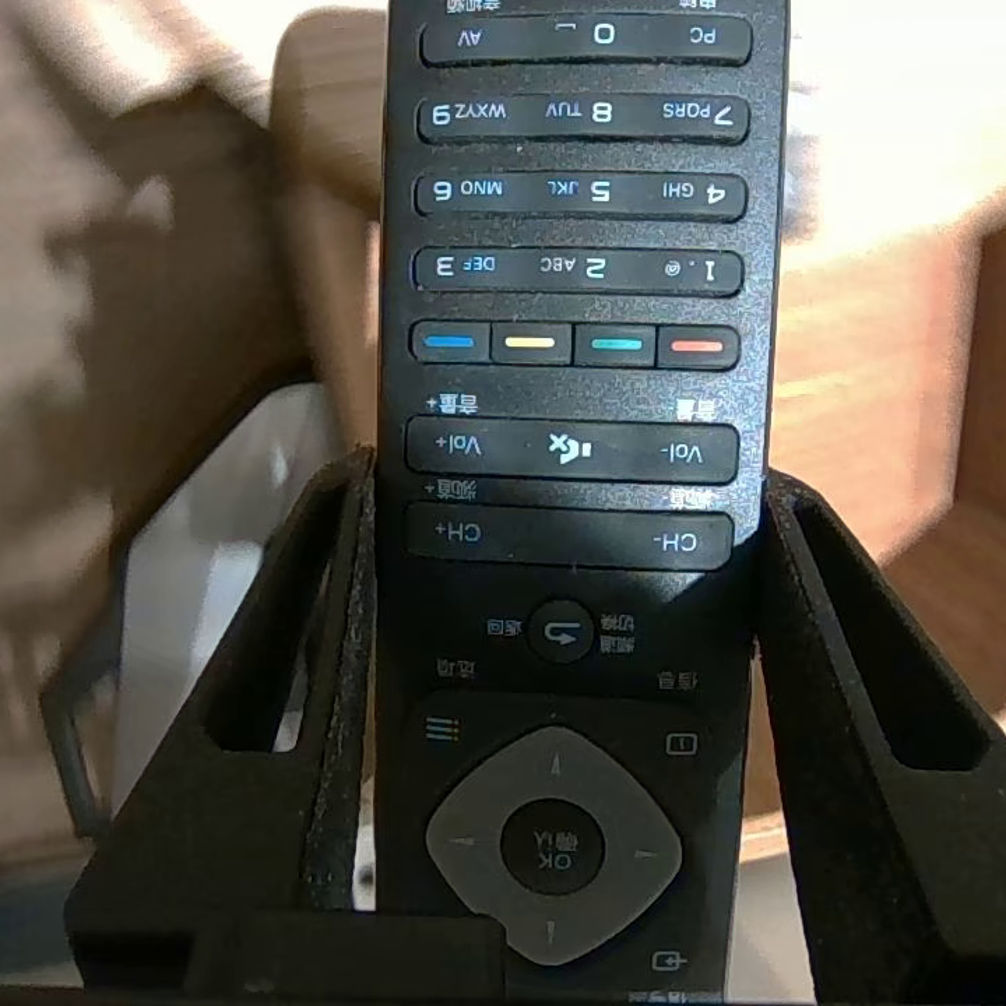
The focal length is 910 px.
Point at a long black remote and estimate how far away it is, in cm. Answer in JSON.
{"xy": [498, 717], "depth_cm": 9.8}
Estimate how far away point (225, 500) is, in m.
0.60
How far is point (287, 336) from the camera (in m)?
0.83
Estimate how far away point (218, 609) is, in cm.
63.7
